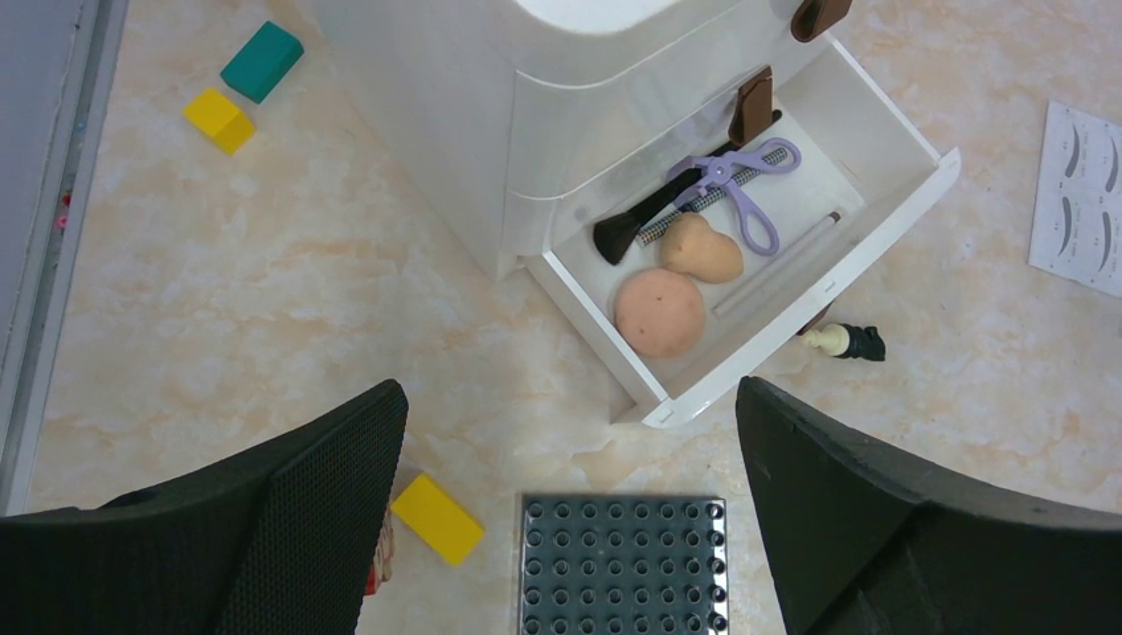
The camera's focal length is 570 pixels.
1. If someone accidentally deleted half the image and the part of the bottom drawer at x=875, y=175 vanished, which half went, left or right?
Right
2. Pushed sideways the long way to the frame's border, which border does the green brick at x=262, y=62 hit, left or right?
Right
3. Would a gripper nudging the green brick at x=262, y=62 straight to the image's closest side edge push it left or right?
Left
